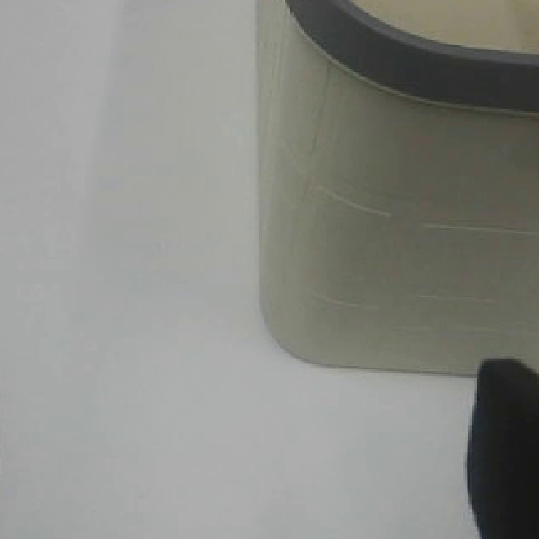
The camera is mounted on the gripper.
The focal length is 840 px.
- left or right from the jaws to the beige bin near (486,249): Right.
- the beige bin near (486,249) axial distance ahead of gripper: 17.7 cm.
